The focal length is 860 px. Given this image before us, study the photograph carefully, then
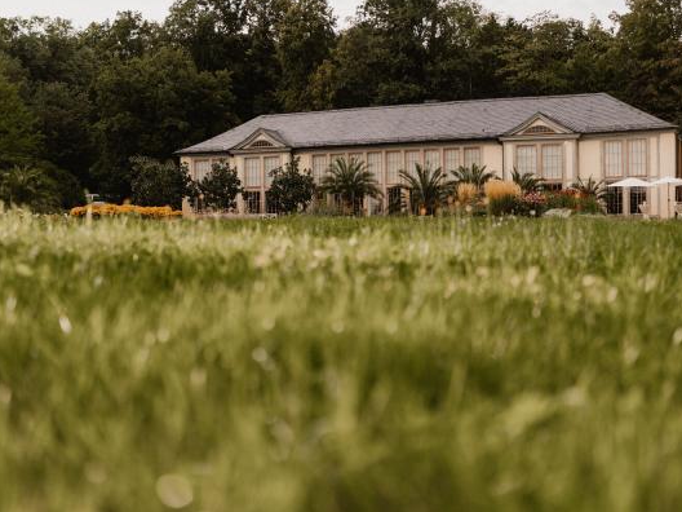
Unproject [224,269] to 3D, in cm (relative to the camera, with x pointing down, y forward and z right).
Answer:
(6, 383, -52)

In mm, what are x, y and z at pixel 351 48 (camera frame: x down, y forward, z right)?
(-14268, 59055, 757)

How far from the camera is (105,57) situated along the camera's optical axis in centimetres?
6964

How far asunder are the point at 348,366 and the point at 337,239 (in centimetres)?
316

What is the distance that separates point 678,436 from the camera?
5.24 ft

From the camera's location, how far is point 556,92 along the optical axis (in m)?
56.6

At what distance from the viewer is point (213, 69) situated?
67766 millimetres

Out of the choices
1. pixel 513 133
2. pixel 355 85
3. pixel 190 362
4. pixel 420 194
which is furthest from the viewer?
pixel 355 85

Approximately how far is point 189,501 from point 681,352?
1.72 m

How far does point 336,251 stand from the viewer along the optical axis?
4230 millimetres

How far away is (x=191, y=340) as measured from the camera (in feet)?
7.77

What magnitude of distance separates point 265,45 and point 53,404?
69.2 meters

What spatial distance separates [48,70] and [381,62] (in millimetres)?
29137

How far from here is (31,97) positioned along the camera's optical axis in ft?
207

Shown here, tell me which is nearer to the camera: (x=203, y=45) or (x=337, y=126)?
(x=337, y=126)

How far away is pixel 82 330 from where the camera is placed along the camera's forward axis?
2495 millimetres

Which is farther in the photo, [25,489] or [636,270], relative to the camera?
[636,270]

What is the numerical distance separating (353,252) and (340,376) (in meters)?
2.38

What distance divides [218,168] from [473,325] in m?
42.0

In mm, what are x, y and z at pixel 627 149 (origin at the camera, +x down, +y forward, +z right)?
(-5462, 43691, 14670)

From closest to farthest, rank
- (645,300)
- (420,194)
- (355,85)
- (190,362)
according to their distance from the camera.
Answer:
(190,362) → (645,300) → (420,194) → (355,85)

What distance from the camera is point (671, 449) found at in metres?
1.52

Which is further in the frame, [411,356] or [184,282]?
[184,282]
